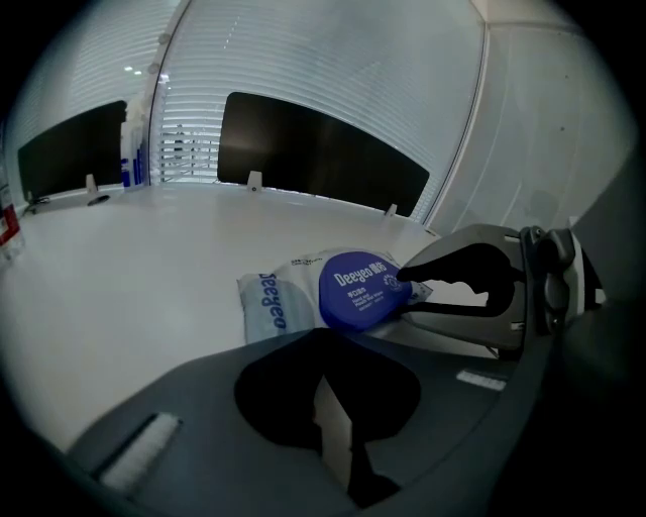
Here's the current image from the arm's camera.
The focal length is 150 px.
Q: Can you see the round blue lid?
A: yes
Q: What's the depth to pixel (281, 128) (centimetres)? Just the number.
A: 31.0
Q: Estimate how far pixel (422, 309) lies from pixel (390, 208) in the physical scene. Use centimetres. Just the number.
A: 58.8
